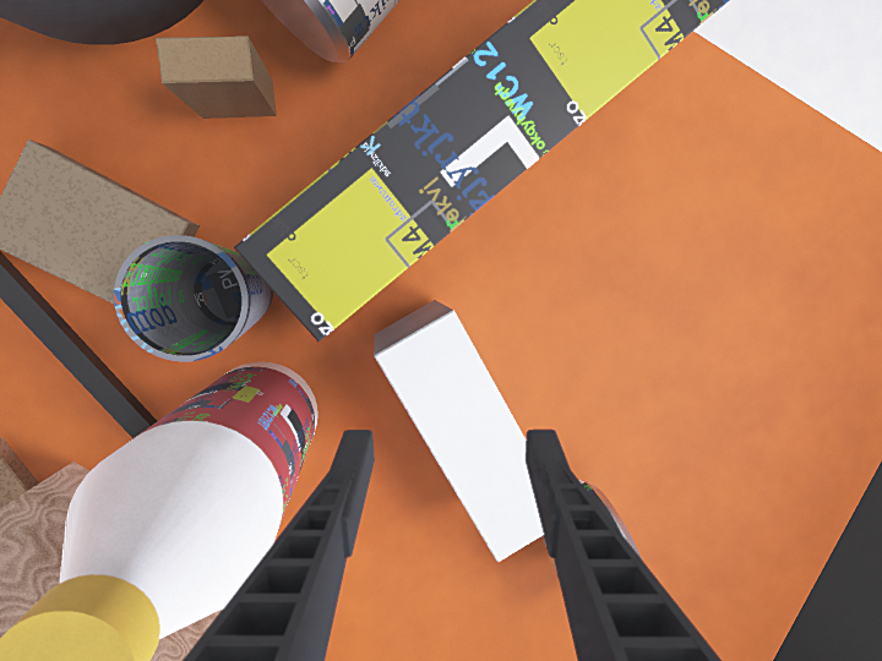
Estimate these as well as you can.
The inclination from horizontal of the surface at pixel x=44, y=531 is 90 degrees.
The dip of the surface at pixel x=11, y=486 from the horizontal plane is 1 degree.
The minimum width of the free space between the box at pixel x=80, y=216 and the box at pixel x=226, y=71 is 5 cm.
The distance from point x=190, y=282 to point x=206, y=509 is 16 cm.
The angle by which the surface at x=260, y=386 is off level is 90 degrees.
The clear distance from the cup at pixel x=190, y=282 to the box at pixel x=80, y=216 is 1 cm.
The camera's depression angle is 80 degrees.
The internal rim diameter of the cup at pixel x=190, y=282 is 5 cm.
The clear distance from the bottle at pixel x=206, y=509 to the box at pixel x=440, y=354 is 5 cm.
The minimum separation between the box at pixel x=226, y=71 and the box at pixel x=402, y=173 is 6 cm.
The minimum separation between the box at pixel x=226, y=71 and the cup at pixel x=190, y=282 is 7 cm.
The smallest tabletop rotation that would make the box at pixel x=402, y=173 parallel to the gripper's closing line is 39 degrees.
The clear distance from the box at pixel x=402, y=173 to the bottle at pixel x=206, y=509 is 4 cm.
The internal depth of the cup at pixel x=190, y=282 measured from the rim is 8 cm.
